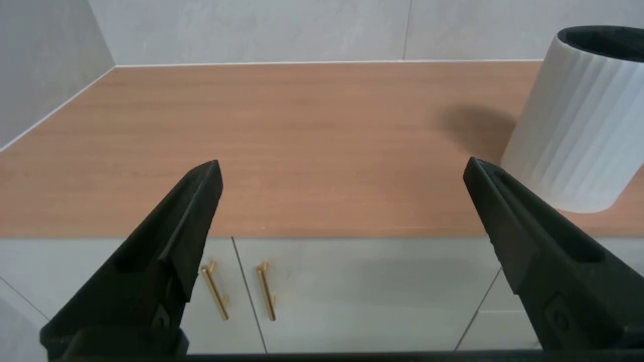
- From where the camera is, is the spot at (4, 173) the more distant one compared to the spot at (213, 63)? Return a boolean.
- False
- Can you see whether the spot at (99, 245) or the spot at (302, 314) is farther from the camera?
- The spot at (302, 314).
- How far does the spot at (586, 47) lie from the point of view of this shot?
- 41.0 cm.
